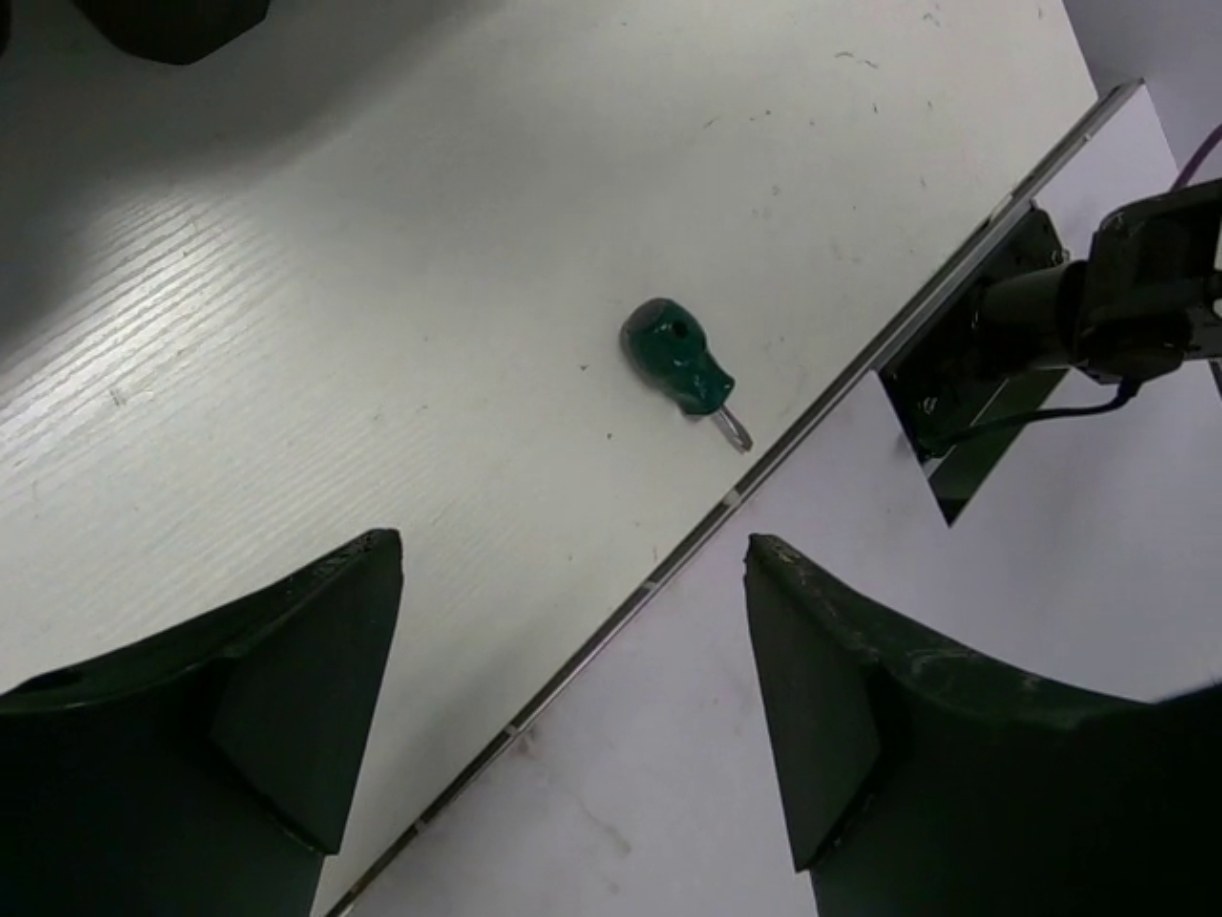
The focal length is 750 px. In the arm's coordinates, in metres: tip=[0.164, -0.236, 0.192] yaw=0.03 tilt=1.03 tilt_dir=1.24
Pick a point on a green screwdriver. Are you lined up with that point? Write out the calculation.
Green screwdriver: at (663, 339)
Going straight down, the gripper lands at: (363, 525)
Error right in the image ≈ 0.123 m
Error up in the image ≈ 0.083 m
Image right, in the arm's axes = (cos(yaw), sin(yaw)) = (cos(0.03), sin(0.03)) = (1.000, 0.030)
Image up, in the arm's axes = (-sin(yaw), cos(yaw)) = (-0.030, 1.000)
Move = error right × image right + error up × image up = 0.123 × (1.000, 0.030) + 0.083 × (-0.030, 1.000) = (0.121, 0.087) m
Target = tip + move = (0.164, -0.236) + (0.121, 0.087) = (0.285, -0.149) m
Distance to move = √(0.121² + 0.087²) = 0.149 m
Lined up (within 0.02 m)? 0.149 ≥ 0.02, so no
